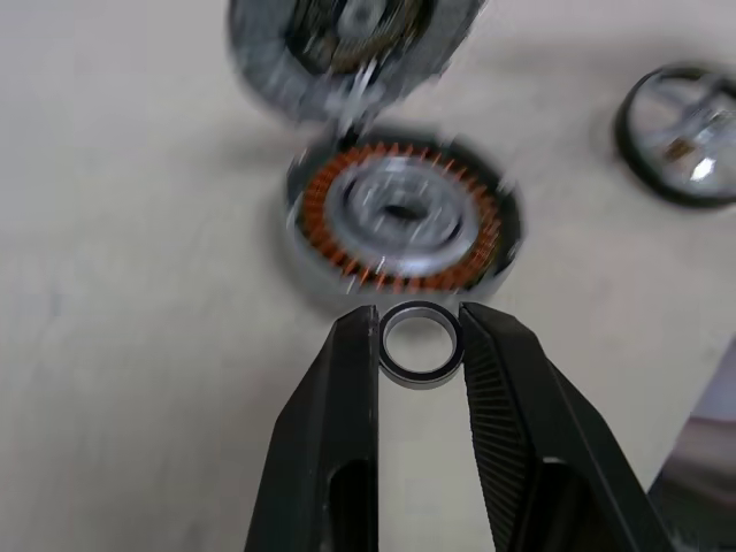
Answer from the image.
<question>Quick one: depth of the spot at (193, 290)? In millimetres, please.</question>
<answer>147</answer>
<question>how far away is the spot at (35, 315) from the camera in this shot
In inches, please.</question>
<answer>5.3</answer>
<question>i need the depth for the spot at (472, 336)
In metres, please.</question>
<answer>0.086</answer>
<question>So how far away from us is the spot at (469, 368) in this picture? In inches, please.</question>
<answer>3.4</answer>
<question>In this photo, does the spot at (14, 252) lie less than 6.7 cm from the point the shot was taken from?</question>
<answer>No.</answer>
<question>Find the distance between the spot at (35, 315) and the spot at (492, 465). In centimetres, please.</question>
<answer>13.8</answer>
